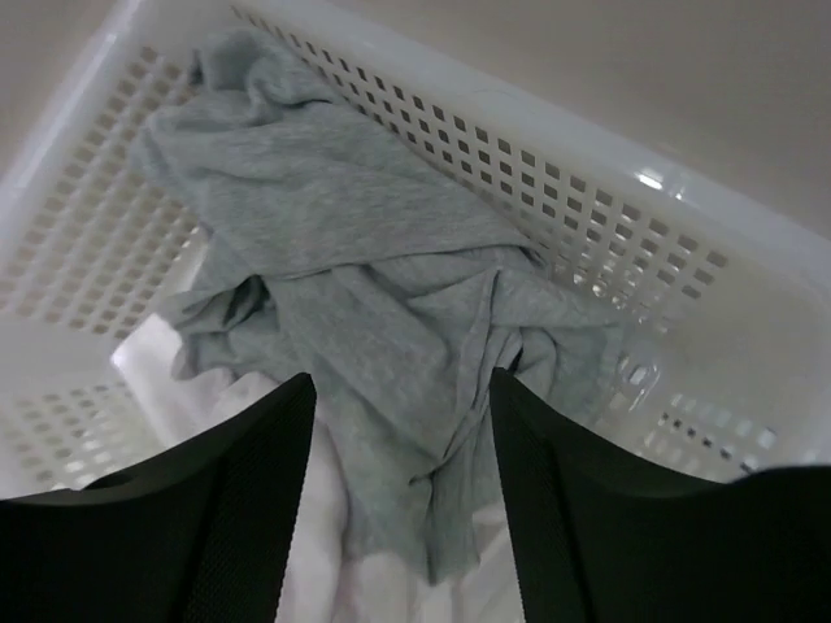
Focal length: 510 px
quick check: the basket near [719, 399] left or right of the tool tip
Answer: right
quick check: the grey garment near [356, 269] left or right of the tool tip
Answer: left
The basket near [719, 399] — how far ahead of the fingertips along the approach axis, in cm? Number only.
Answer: 3.0
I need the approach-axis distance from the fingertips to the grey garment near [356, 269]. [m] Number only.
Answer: 0.083
